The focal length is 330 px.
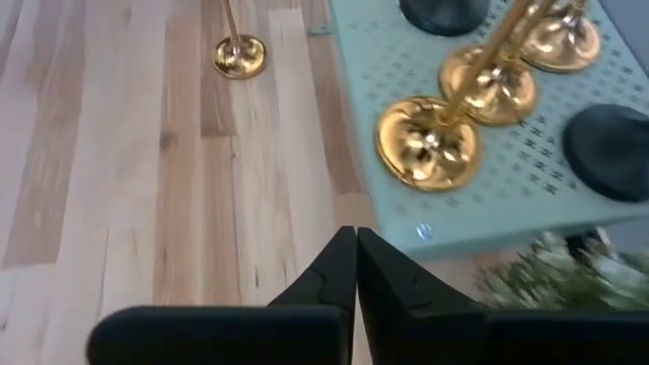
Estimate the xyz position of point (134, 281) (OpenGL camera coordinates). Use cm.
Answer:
(-17.4, -8.7, -29.7)

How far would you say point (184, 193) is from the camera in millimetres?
331

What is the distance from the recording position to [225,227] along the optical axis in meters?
0.32

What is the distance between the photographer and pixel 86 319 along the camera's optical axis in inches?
11.15

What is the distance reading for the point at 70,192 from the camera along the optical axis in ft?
1.07

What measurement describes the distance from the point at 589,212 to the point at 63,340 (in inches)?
16.00

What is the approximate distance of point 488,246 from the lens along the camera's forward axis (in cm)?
19.3

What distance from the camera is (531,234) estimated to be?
0.19 meters

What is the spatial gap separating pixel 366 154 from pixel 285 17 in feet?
1.02

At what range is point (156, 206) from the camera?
0.33 metres

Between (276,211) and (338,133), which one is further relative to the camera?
(338,133)

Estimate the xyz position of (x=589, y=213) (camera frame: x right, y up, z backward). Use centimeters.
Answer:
(15.8, -1.7, -19.4)

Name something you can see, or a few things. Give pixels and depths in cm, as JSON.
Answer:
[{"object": "slim gold candle holders", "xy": [429, 142], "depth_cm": 19.0}, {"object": "mint-green little table", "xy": [487, 203], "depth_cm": 19.4}]

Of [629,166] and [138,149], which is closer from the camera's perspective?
[629,166]

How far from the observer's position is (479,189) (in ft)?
0.65

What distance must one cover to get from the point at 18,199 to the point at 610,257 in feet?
1.57

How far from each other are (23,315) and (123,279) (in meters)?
0.08

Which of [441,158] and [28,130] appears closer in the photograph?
[441,158]
